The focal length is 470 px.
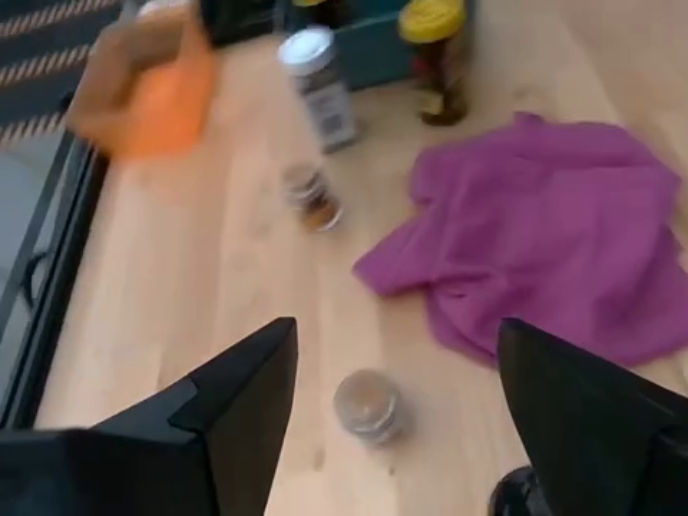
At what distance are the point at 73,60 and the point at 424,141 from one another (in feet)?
8.948

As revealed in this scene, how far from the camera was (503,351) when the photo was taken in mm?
103

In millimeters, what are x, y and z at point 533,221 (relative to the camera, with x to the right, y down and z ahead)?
(144, -28, 348)

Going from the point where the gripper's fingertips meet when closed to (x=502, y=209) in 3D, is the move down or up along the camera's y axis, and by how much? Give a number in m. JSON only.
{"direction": "up", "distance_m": 0.058}

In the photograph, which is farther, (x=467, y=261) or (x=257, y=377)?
(x=467, y=261)

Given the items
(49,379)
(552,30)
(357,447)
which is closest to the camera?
(357,447)

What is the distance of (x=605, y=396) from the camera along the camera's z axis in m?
0.067

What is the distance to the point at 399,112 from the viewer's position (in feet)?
1.565

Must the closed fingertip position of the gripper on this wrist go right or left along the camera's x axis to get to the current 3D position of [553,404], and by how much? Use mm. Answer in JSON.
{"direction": "right", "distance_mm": 24}

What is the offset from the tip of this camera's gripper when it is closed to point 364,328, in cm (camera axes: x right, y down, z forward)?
(0.3, 3.5, 25.3)

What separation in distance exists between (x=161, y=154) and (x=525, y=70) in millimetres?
407

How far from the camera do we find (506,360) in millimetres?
100

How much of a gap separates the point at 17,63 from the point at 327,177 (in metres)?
3.029

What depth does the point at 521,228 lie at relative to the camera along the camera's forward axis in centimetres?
34.9

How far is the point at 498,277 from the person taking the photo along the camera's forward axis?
1.041 feet

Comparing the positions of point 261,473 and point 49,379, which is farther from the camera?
point 49,379

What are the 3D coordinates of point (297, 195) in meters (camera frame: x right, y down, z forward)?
(-0.038, -0.051, 0.382)

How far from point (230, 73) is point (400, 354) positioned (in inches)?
17.07

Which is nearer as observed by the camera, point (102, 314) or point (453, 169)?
point (453, 169)

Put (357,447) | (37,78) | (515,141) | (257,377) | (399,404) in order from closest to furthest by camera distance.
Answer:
(257,377) → (399,404) → (357,447) → (515,141) → (37,78)

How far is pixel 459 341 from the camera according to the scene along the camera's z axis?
32.7cm

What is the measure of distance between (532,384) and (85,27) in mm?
3277

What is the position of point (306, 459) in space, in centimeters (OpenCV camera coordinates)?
(-2.6, 14.0, 32.2)

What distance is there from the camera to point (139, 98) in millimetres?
604

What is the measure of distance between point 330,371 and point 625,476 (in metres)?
0.298

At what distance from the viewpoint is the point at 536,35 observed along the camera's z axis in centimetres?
48.5

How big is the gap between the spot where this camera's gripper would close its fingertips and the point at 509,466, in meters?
0.229
